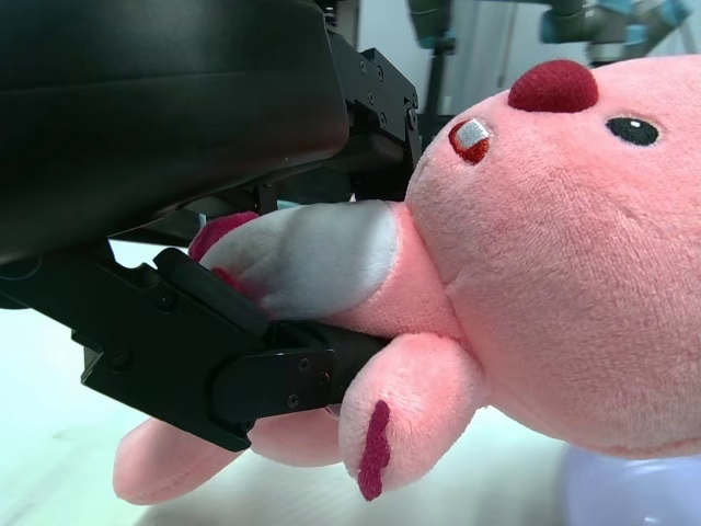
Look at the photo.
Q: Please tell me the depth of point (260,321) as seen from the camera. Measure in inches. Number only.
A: 3.6
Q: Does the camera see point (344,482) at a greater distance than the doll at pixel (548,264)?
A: Yes.
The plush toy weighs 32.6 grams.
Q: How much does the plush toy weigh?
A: The plush toy weighs 32.6 grams.
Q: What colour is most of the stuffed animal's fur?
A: Most of its fur is pink.
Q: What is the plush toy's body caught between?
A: The plush toy's body is between the black jaws of the gripper.
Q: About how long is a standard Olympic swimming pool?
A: An Olympic swimming pool is 50 metres long.
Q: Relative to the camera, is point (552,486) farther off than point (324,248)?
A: Yes.
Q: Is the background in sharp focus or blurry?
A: Blurry.
